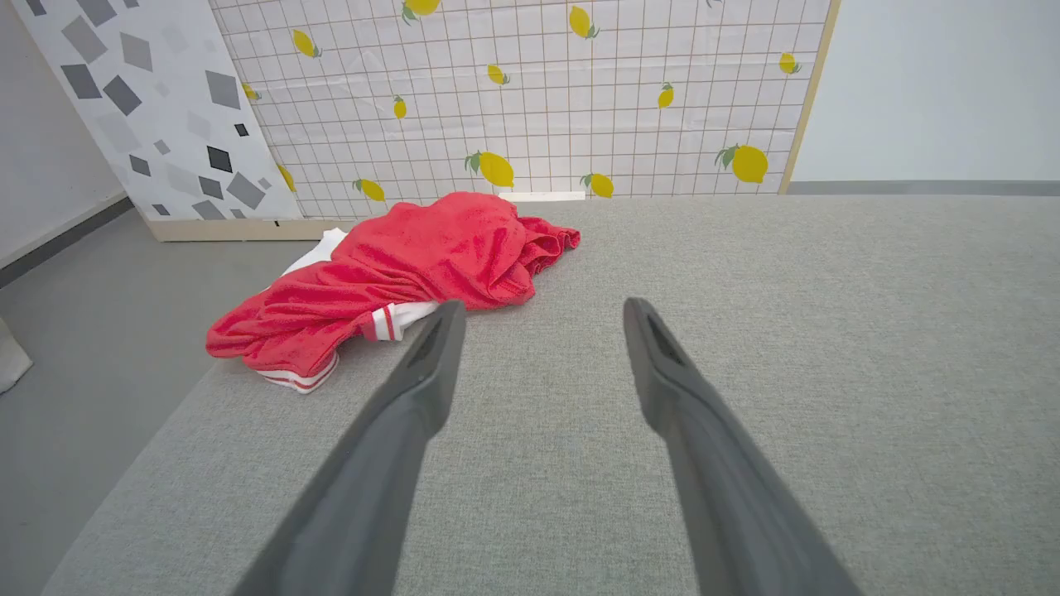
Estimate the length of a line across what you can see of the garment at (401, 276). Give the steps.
Actual span ≈ 28.9 cm
Edge pixels: (212, 355), (541, 219)
Span in the image = √((541 − 212)² + (355 − 219)²) = 356 px
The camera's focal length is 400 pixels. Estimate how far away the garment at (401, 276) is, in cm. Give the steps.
Depth = focal length × actual span ÷ span in the image = 400 × 28.9 ÷ 356 = 32.5 cm
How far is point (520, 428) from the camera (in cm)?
23.7
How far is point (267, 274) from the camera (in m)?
1.060
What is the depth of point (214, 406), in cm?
28.9
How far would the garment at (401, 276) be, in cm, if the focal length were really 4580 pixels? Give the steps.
Depth = focal length × actual span ÷ span in the image = 4580 × 28.9 ÷ 356 = 371.8 cm
